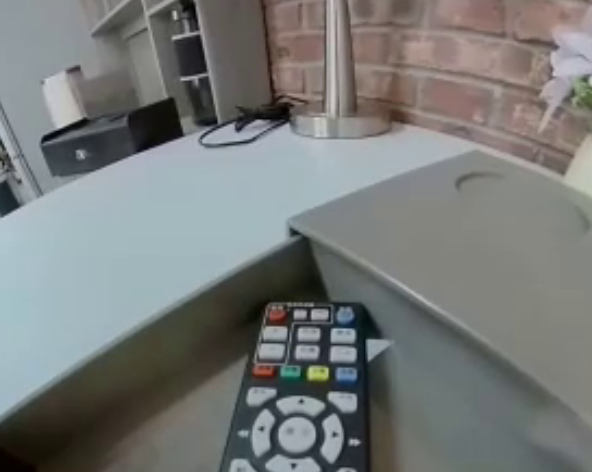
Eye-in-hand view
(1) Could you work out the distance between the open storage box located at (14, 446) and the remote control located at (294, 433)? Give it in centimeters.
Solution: ~12.0 cm
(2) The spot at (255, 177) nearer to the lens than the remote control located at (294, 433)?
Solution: nope
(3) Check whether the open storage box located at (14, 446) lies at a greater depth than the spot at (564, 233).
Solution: nope
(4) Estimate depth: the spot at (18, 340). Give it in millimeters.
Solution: 177 mm, roughly.
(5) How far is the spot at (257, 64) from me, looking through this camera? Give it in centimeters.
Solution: Looks like 70.4 cm.
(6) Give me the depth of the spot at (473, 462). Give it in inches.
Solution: Roughly 3.7 in from the viewpoint.
